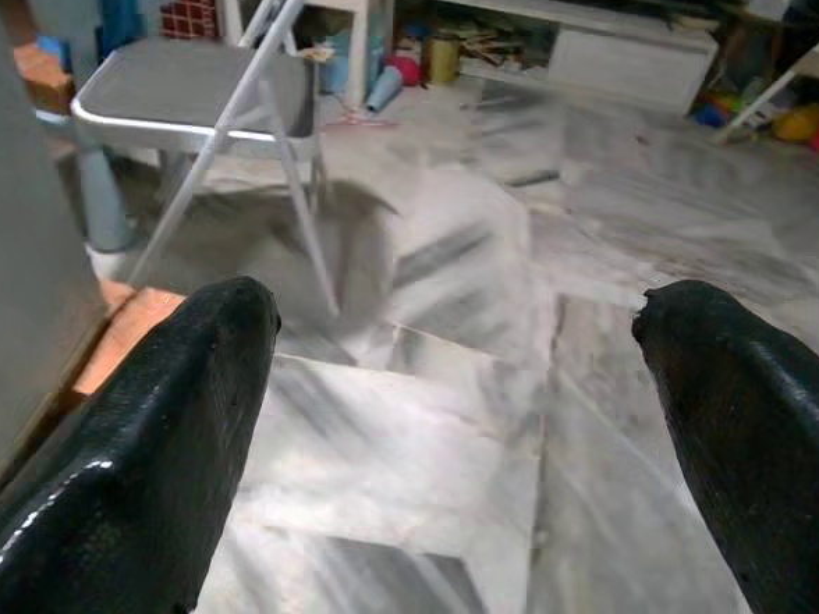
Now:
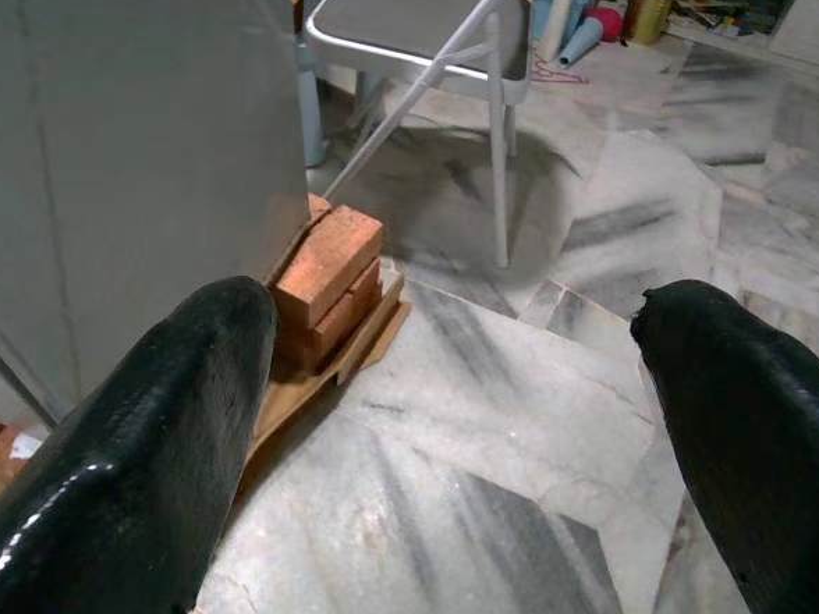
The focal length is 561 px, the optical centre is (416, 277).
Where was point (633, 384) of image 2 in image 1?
[473, 405]
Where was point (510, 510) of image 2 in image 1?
[375, 563]
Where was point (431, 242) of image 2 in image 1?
hidden
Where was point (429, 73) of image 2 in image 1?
[214, 140]
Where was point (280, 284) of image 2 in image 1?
[77, 386]
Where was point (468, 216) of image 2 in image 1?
[295, 272]
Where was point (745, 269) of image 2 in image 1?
[558, 275]
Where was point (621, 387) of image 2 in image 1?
[464, 410]
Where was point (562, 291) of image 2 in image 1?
[396, 329]
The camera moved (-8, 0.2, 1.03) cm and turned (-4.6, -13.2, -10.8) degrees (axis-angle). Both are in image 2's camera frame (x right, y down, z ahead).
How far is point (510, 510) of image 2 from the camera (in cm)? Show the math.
In image 1: (375, 563)
Lens distortion: small
Corrected for the turn = (375, 563) rotated by (4.6, 13.2, 10.8) degrees = (456, 508)
Disparity in x = 456 − 510 = -54 px
Pixels from centre = 456 − 416 = 40 px
Depth = (focal length × move right − pixels from centre × move ahead) ÷ disparity = (561 × (-8) − 40 × 1.03) ÷ (-54) = (-4488 − 41.2) ÷ (-54) = -4529.2 ÷ (-54) = 83.9 cm
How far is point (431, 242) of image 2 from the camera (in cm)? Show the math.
In image 1: hidden, so can't triangulate
Estimated depth ≈ 117.1 cm
